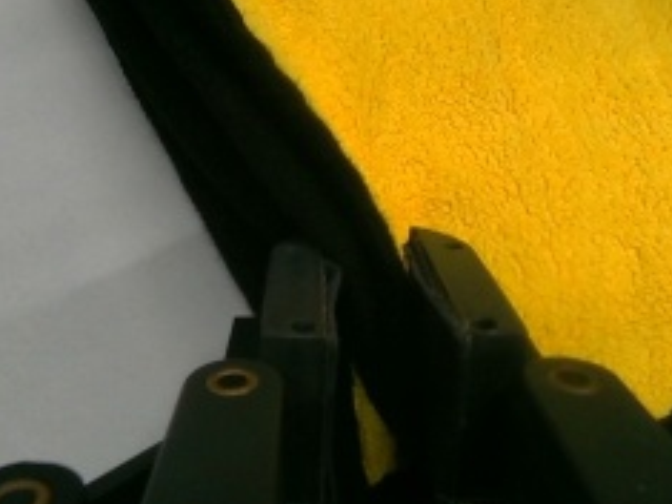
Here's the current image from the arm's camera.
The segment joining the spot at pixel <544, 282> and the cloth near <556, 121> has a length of 2 inches.
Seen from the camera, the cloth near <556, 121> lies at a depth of 7 inches.
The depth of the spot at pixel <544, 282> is 6 inches.
